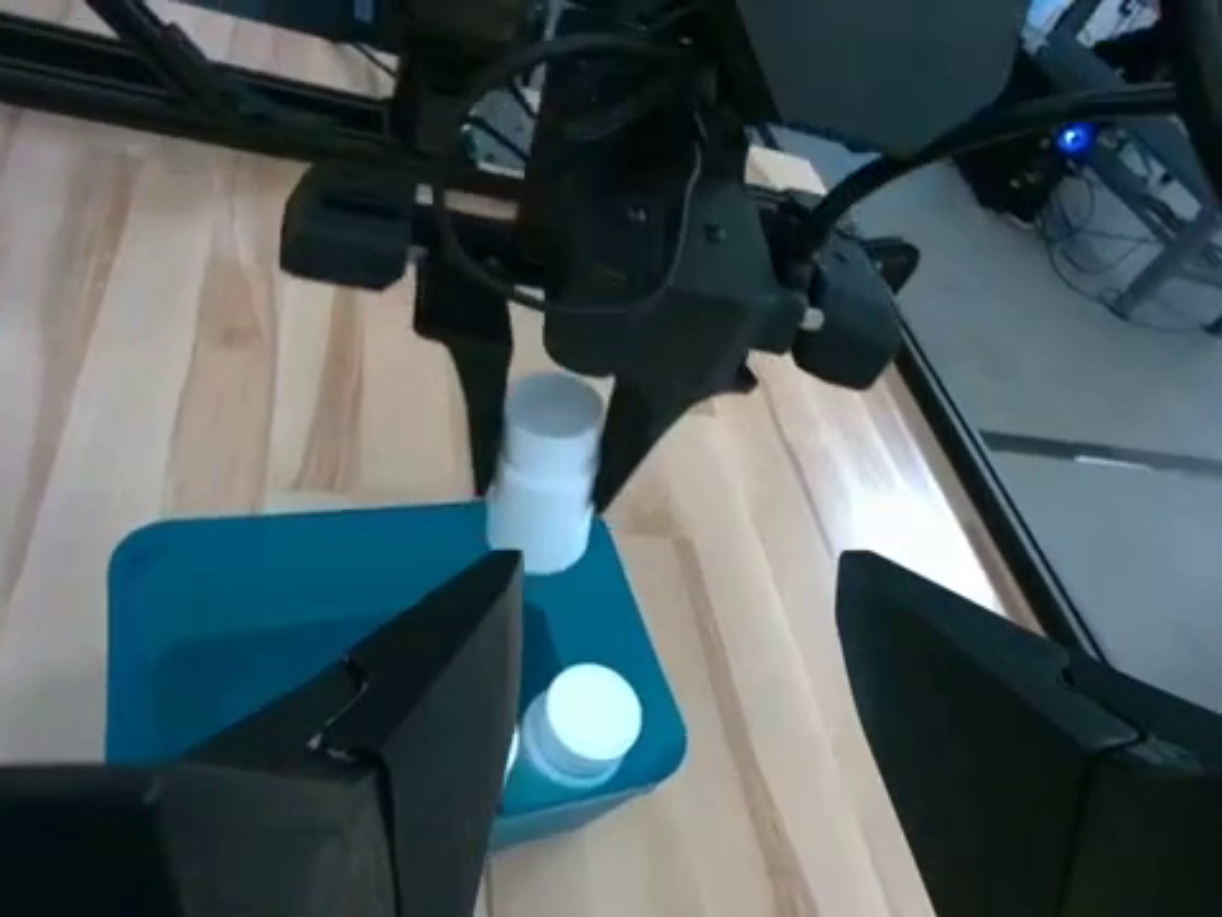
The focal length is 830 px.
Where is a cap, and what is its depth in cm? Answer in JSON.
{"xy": [553, 416], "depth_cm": 27.9}
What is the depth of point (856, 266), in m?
0.254
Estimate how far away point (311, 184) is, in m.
0.213
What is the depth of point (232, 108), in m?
0.531
